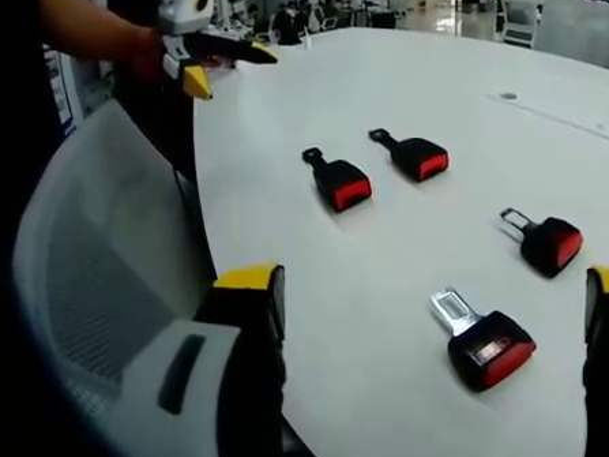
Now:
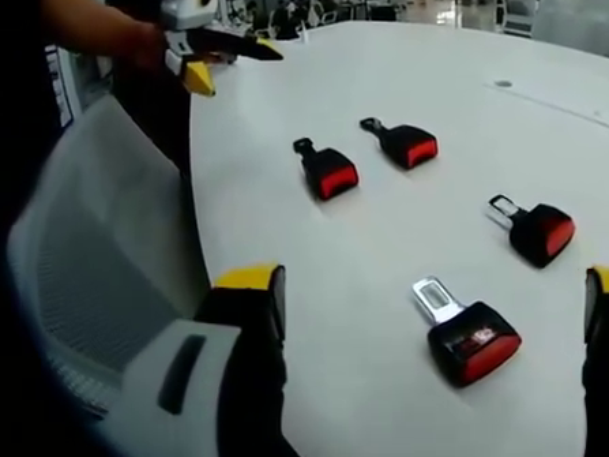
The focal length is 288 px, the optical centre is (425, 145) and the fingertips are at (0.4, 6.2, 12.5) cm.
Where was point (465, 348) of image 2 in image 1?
[485, 355]
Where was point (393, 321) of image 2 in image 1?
[411, 332]
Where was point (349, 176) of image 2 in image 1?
[363, 188]
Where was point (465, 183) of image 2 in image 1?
[475, 196]
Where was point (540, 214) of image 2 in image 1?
[550, 227]
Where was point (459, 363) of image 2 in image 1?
[480, 369]
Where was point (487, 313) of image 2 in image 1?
[504, 321]
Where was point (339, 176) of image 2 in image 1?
[353, 188]
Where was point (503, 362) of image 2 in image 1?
[518, 367]
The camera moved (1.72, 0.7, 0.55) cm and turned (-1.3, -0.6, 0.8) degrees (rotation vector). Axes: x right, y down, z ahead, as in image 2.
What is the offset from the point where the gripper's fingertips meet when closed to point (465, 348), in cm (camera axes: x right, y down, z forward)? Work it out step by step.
Same point in image 1: (485, 355)
Lens distortion: too large to triangulate
Depth by eye ~ 14.0 cm
Right of the camera ~ 2.4 cm
Down from the camera ~ 12.2 cm
From the fingertips = (right, down, depth) - fingertips = (2.4, 12.2, 14.0) - (0.4, 6.2, 12.5) = (2.0, 6.0, 1.5) cm
Between the fingers? no
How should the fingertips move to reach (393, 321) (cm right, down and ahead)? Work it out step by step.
Same point in image 1: (411, 332)
Lens distortion: too large to triangulate
Depth by eye ~ 18.4 cm
Right of the camera ~ -2.4 cm
Down from the camera ~ 13.0 cm
From the fingertips = (right, down, depth) - fingertips = (-2.4, 13.0, 18.4) - (0.4, 6.2, 12.5) = (-2.8, 6.8, 5.9) cm
Between the fingers? no
